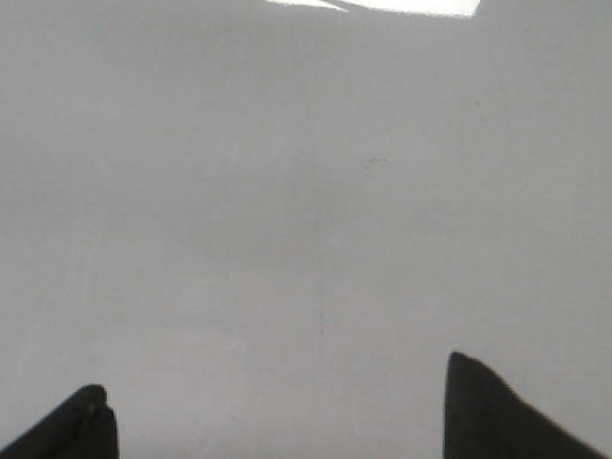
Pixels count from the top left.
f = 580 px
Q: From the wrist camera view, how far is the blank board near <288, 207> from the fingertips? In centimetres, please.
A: 20
